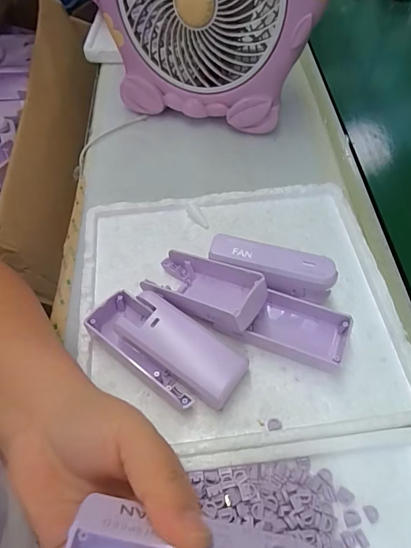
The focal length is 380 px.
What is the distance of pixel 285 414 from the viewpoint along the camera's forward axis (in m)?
0.286

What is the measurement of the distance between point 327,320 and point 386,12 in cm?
78.8

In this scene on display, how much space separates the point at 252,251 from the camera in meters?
0.321

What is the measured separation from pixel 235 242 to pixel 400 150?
6.805ft

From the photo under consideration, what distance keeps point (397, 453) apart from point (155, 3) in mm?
503

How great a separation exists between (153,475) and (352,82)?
195.3cm

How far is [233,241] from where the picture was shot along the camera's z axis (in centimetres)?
32.7

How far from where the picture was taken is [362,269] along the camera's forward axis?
354 millimetres

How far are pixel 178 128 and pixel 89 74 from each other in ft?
0.713

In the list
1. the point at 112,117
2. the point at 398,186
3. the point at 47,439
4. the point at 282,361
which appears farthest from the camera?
the point at 398,186

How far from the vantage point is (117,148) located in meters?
0.487

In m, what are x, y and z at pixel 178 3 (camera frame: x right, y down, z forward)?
(-0.027, -0.290, 0.417)

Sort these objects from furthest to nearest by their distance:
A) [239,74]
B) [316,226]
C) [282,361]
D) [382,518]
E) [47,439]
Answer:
1. [239,74]
2. [316,226]
3. [282,361]
4. [382,518]
5. [47,439]

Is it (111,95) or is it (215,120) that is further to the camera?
(111,95)

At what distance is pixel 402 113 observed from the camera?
6.093 ft

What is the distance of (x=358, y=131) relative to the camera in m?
2.071

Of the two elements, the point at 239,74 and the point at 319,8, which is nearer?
the point at 319,8

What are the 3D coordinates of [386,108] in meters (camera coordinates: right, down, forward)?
(0.901, -0.806, 1.870)

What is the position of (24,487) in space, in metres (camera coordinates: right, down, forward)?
(-0.087, 0.104, 0.181)

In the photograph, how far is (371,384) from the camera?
11.81 inches

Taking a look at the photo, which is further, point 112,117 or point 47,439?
point 112,117

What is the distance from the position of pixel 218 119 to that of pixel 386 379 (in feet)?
1.199

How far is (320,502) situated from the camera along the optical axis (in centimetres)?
25.1
